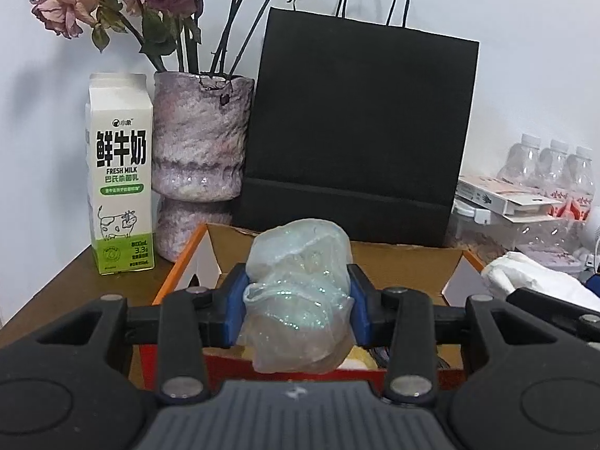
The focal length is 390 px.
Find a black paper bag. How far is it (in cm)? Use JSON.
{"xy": [357, 126], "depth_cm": 43.6}
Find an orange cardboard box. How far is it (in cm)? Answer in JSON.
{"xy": [182, 273], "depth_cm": 33.3}
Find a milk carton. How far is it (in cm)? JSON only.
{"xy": [121, 189], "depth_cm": 40.3}
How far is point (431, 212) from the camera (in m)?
0.446
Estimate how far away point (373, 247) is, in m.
0.448
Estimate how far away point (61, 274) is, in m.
0.394
